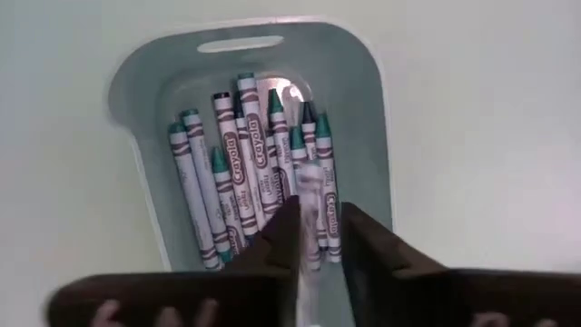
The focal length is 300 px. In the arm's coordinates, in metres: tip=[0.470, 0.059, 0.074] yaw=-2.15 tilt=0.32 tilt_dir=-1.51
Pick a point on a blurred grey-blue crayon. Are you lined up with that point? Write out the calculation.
Blurred grey-blue crayon: at (310, 186)
Going straight down, the gripper lands at: (286, 180)
Error right in the image ≈ 0.014 m
Error up in the image ≈ -0.004 m
Image right, in the arm's axes = (cos(yaw), sin(yaw)) = (cos(-2.15), sin(-2.15)) = (-0.547, -0.837)
Image up, in the arm's axes = (-sin(yaw), cos(yaw)) = (0.837, -0.547)
Move = error right × image right + error up × image up = 0.014 × (-0.547, -0.837) + (-0.004) × (0.837, -0.547) = (-0.011, -0.010) m
New position = tip + move = (0.470, 0.059) + (-0.011, -0.010) = (0.459, 0.049) m
Distance to move = √((-0.011)² + (-0.010)²) = 0.015 m
Lined up (within 0.02 m)? 0.015 < 0.02, so yes
